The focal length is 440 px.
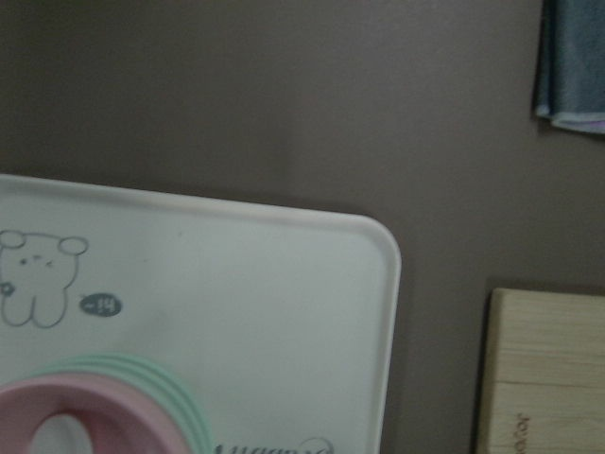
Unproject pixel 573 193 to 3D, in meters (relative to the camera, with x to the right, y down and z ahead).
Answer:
(0.206, -0.025, 0.333)

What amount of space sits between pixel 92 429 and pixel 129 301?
0.083 m

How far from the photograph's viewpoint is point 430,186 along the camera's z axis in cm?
32.4

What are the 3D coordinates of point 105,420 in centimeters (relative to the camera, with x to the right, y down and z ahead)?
(-10.9, 10.7, 23.9)

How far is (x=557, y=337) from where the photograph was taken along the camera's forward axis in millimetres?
314

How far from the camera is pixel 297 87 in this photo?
318 mm

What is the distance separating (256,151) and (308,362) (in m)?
0.155

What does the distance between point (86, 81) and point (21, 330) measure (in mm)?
177

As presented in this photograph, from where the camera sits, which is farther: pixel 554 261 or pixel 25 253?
pixel 554 261

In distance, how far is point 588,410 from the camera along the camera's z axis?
31.4cm

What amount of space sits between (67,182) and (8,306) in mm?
93

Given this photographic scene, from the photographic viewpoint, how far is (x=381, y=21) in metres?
0.324

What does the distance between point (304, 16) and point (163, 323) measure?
0.243m

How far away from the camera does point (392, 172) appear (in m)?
0.322

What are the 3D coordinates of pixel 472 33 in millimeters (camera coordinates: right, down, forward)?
(127, -145, 330)

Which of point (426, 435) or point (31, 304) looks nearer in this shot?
point (31, 304)

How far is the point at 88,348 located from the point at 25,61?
0.204 metres

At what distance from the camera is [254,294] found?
1.017 ft

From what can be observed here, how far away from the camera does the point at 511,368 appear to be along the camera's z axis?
1.018 ft

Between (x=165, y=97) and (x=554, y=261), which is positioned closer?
(x=165, y=97)

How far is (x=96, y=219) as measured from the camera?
0.992 ft
